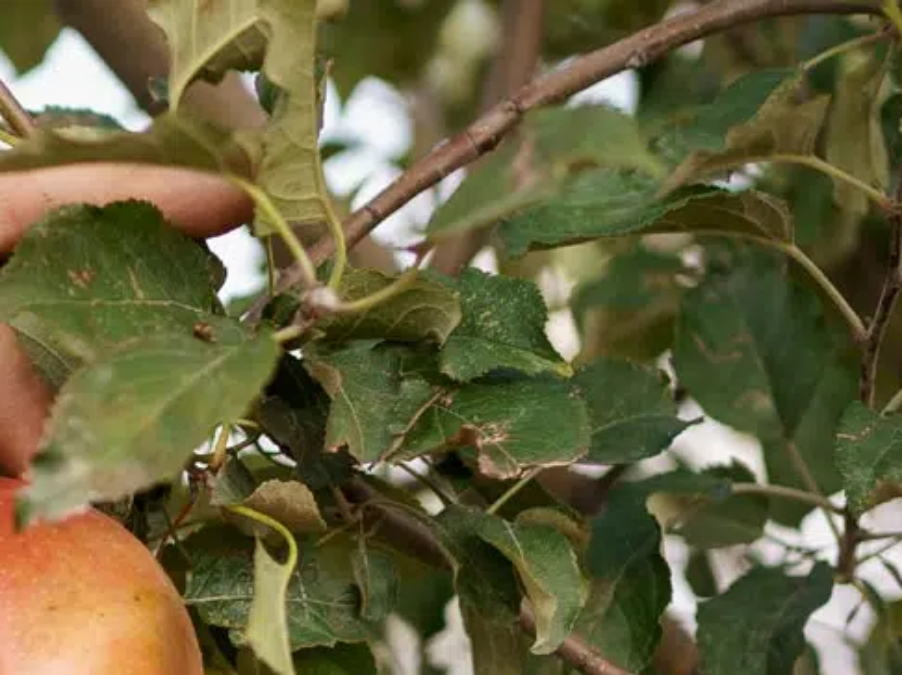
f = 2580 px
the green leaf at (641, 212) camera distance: 50.2 centimeters
